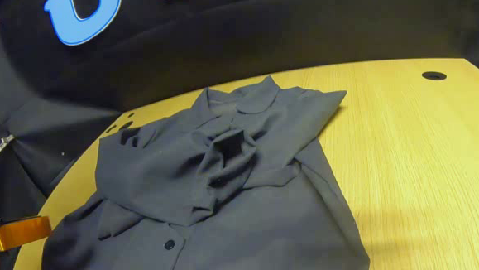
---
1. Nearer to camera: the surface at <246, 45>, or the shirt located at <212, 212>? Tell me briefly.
The shirt located at <212, 212>, it seems.
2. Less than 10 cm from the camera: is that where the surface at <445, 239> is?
no
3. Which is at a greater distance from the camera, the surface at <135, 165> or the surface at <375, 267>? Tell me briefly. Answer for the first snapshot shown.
Farther: the surface at <135, 165>
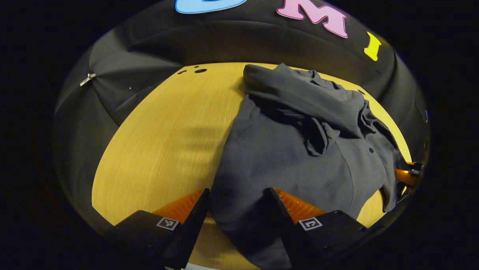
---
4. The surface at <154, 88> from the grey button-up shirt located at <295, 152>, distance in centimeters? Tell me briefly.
roughly 68.4 cm
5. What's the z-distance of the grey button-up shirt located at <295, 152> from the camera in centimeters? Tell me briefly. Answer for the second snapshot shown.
Roughly 17.5 cm.
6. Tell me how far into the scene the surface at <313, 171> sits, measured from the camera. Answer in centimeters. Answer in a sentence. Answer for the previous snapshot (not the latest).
That's 29.8 cm.
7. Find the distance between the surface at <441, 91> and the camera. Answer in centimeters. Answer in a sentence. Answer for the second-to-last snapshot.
I'd estimate 40.1 cm.
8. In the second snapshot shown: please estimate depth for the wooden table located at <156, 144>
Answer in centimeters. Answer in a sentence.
It's roughly 19.5 cm from the lens.
